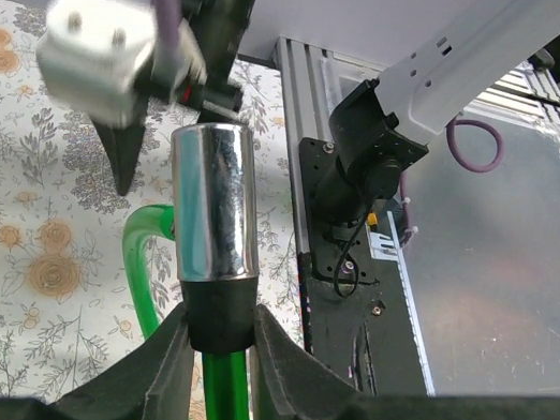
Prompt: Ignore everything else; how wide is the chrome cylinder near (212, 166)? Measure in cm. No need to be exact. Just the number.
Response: 2

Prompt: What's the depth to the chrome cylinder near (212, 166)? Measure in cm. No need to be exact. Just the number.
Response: 11

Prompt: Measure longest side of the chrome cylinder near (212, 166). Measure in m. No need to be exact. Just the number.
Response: 0.04

